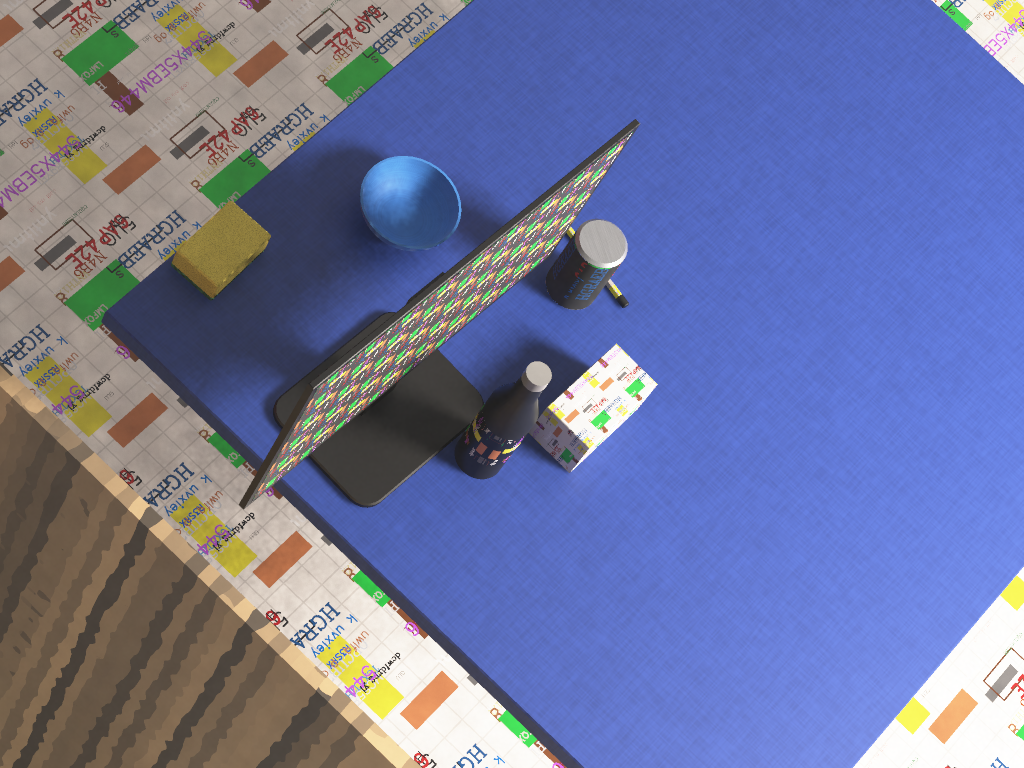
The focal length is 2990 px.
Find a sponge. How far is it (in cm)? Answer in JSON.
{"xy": [220, 250], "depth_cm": 348.3}
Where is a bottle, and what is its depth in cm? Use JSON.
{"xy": [502, 423], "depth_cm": 337.9}
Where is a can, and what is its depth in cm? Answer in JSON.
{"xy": [586, 264], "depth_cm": 354.0}
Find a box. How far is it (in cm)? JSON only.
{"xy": [592, 408], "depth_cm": 350.3}
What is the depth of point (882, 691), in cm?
354.7
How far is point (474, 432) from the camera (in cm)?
343.8
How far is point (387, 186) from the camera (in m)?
3.623
